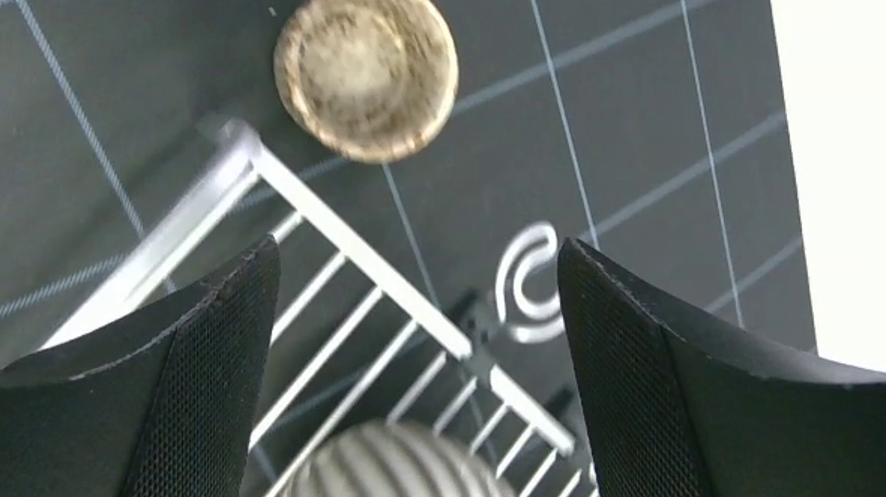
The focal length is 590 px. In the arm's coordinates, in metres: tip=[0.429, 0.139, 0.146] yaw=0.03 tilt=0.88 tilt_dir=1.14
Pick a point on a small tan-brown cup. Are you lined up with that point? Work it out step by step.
Small tan-brown cup: at (368, 62)
Where the gripper would land if lowered straight down: (333, 221)
Gap right in the image ~ 0.039 m
Gap up in the image ~ 0.060 m
Image right, in the arm's axes = (cos(yaw), sin(yaw)) = (cos(0.03), sin(0.03)) = (1.000, 0.030)
Image up, in the arm's axes = (-sin(yaw), cos(yaw)) = (-0.030, 1.000)
Move = gap right * image right + gap up * image up = 0.039 * (1.000, 0.030) + 0.060 * (-0.030, 1.000) = (0.037, 0.061) m
Target = tip + move = (0.429, 0.139) + (0.037, 0.061) = (0.466, 0.200) m
Distance to move = sqrt(0.037**2 + 0.061**2) = 0.071 m
Lined up (within 0.02 m)? 0.071 >= 0.02, so no
